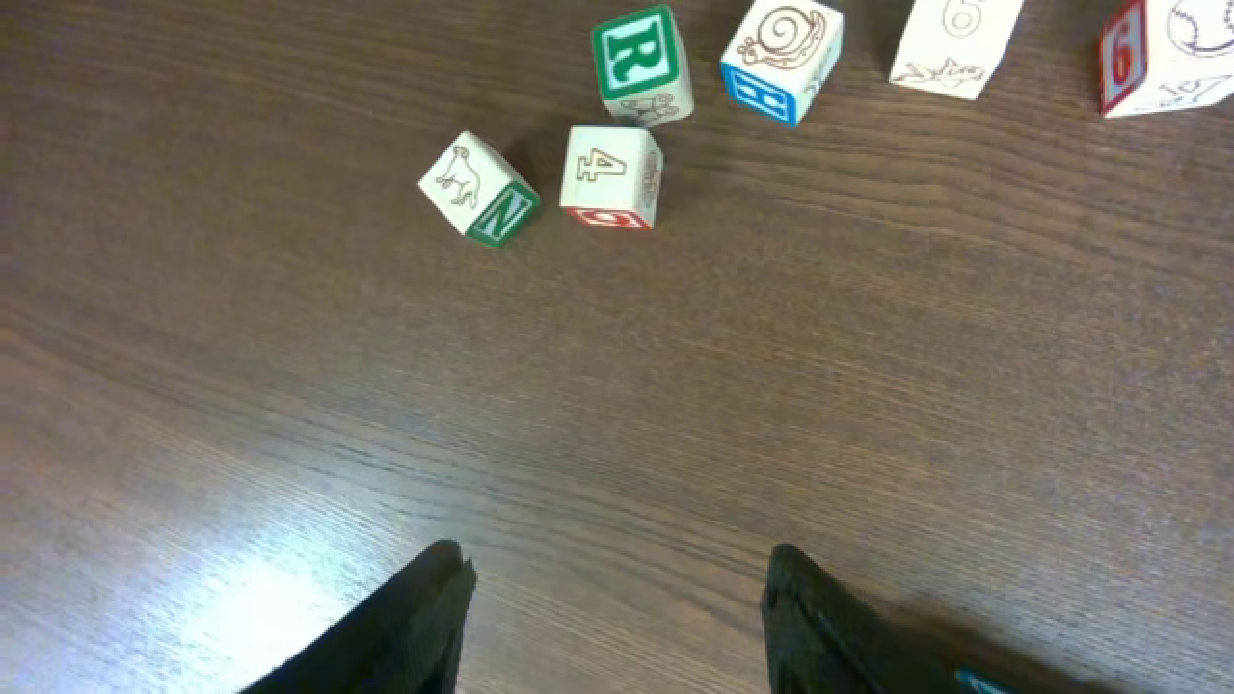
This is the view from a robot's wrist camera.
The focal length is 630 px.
Camera-to-block at (x=473, y=184) range?
Approx. 24.3 centimetres

Tell me if the block at (x=473, y=184) would slide into a 3 centimetres opening without touching the sides. (Y/N)
N

I want to know how far the plain pale cube at (x=957, y=29) is from the camera.
Approx. 19.8 centimetres

